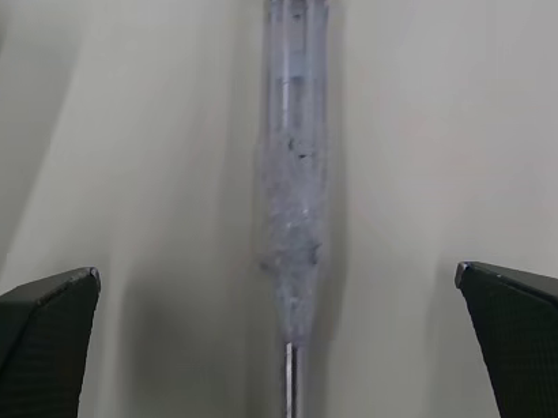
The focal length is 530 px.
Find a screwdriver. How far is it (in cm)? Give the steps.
Pixel: (293, 159)
Opposite edges: (264, 257), (321, 257)
Apparent size = 321 − 264 = 57 px
Actual size ≈ 1.2 cm
Depth = focal length × actual size / apparent size = 530 × 1.2 / 57 = 11.2 cm
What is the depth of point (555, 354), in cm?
7.2
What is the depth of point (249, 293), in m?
0.109
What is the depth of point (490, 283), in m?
0.089
